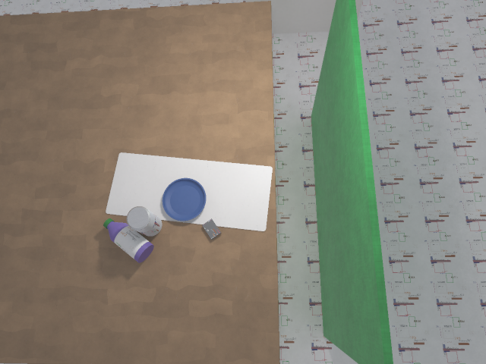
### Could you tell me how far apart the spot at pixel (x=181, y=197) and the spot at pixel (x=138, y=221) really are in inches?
6.9

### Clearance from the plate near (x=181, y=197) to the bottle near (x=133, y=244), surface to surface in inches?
3.7

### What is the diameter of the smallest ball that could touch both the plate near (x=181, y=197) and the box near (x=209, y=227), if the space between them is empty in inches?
1.2

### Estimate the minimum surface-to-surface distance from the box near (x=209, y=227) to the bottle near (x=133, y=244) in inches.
5.9

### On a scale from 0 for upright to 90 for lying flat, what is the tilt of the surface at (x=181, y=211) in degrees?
89

